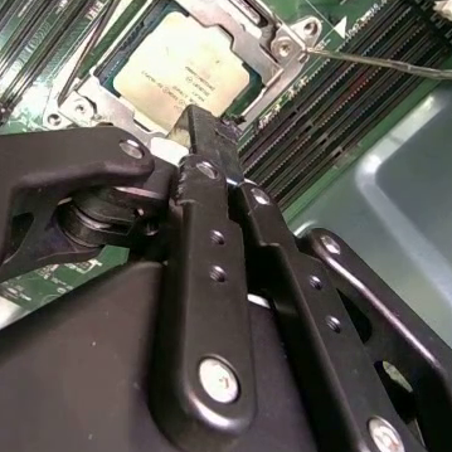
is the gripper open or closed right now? closed or nearly closed
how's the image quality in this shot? it's well lit but a bit soft and grainy, so the small print is hard to read.
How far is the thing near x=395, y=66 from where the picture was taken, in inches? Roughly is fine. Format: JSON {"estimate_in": 7}
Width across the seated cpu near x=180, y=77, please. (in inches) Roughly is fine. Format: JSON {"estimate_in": 2}
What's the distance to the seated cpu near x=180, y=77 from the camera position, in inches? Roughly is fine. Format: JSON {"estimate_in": 8}
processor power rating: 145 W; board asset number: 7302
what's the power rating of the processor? the processor is rated at 145 W.
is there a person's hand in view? no, there isn't
